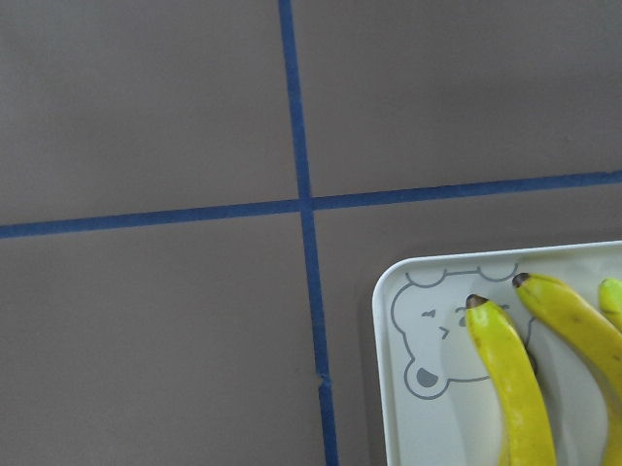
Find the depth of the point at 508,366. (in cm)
31.5 cm
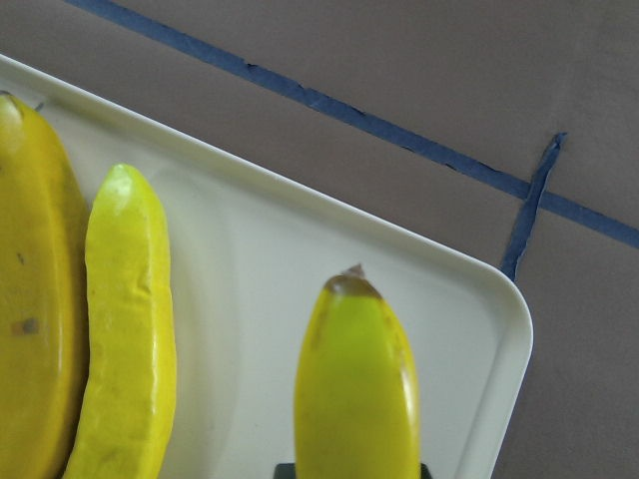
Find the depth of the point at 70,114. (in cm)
22.9 cm
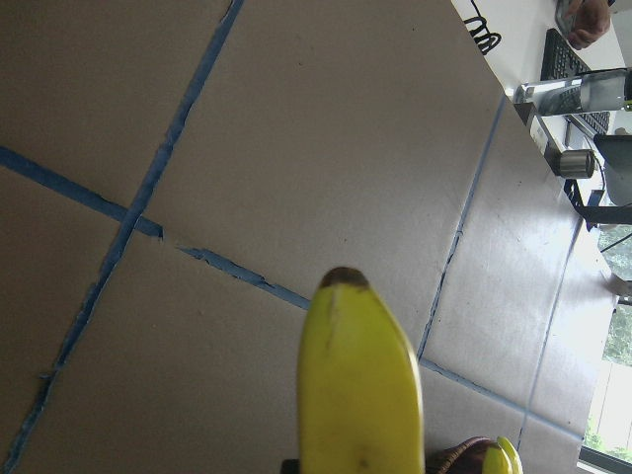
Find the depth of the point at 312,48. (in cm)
40.7 cm
